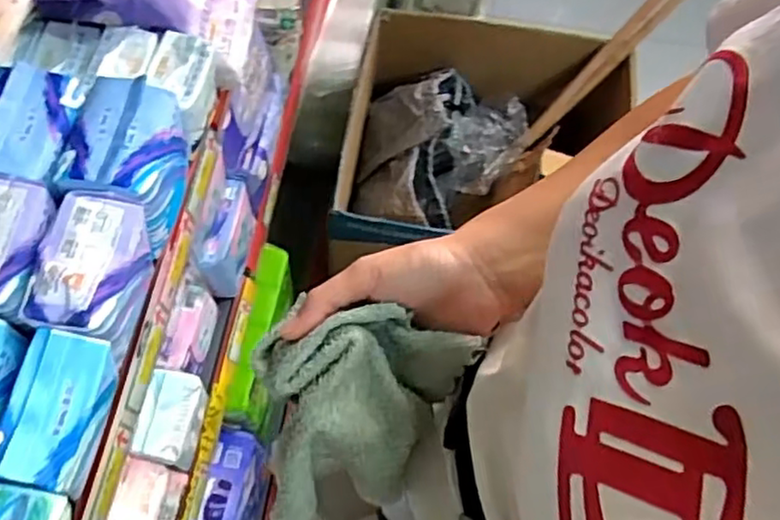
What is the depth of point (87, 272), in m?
0.453
